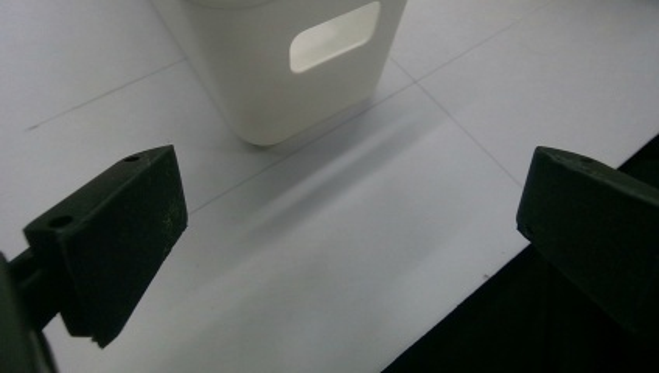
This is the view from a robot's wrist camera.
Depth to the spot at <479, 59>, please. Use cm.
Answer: Close to 21.5 cm.
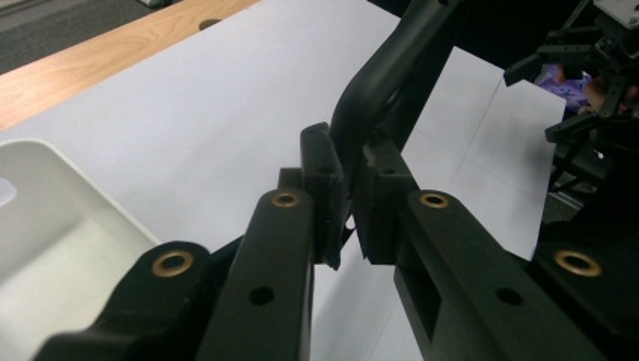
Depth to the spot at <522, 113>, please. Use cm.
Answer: Close to 49.7 cm.
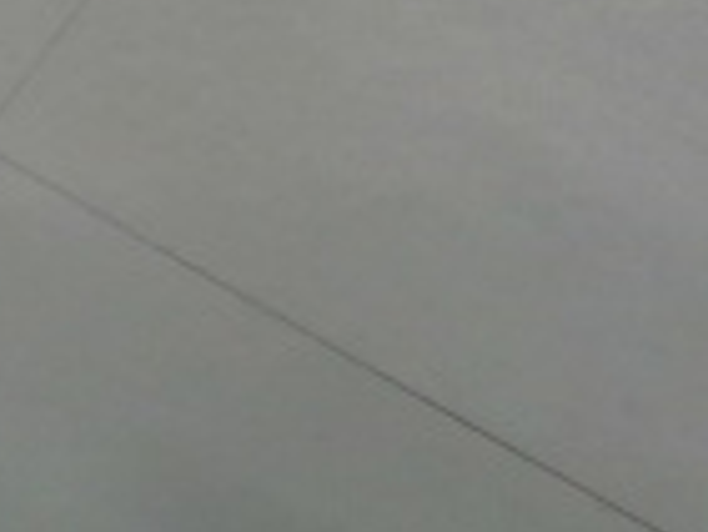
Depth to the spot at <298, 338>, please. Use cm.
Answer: Close to 17.5 cm.
